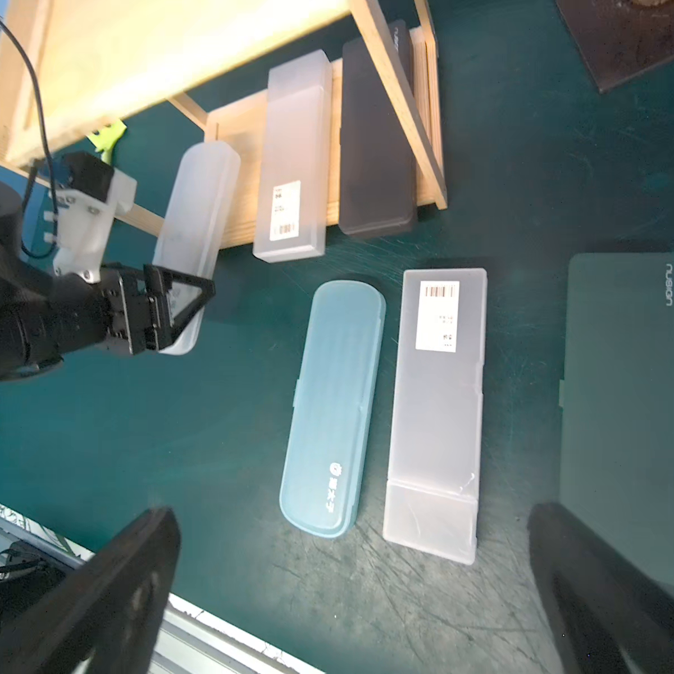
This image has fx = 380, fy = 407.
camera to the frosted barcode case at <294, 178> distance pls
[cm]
38.8
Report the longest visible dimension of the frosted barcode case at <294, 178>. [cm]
21.6
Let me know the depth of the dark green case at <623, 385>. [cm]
26.3
